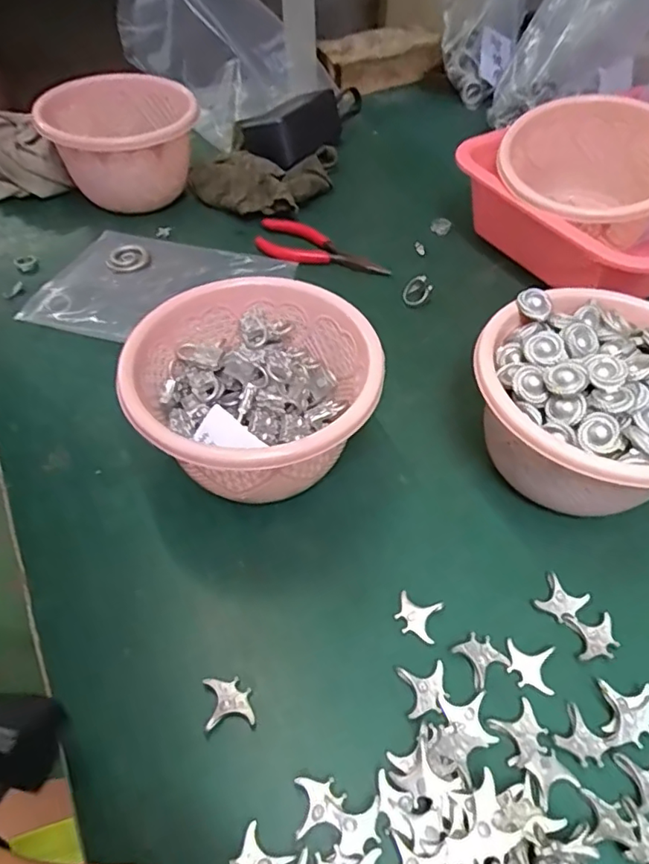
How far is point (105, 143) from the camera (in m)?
0.524
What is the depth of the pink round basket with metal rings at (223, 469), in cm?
36.2
